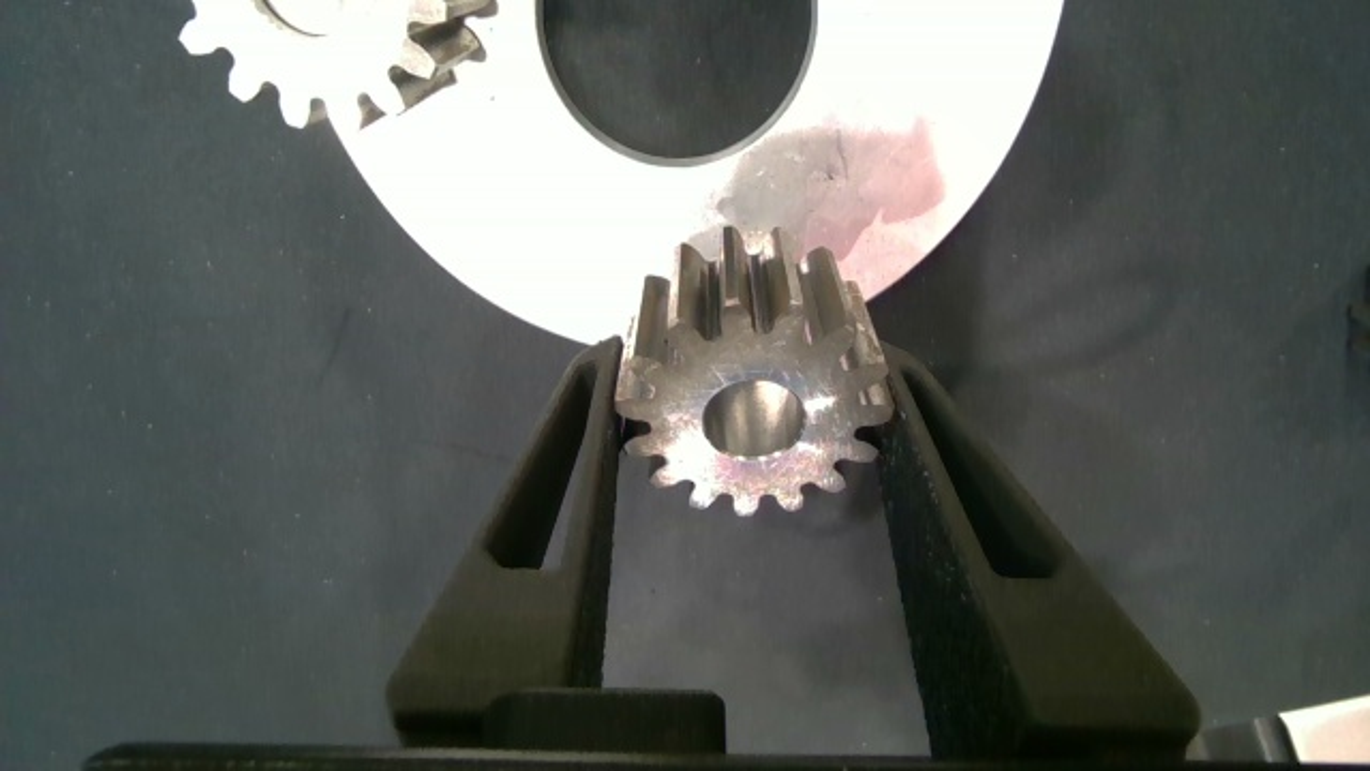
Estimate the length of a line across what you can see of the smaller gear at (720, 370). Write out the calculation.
Physical span ≈ 3.9 cm
Edges: (621, 370), (887, 370)
Span in the image = 887 - 621 = 266 px
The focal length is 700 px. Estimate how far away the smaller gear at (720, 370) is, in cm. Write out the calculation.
Distance from the camera = focal length × physical span / span in the image = 700 × 3.9 / 266 = 10.3 cm
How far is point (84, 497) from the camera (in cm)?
19.7
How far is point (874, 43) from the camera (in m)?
0.131
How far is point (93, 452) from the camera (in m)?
0.188
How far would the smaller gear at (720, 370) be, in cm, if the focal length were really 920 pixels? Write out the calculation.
Distance from the camera = focal length × physical span / span in the image = 920 × 3.9 / 266 = 13.5 cm
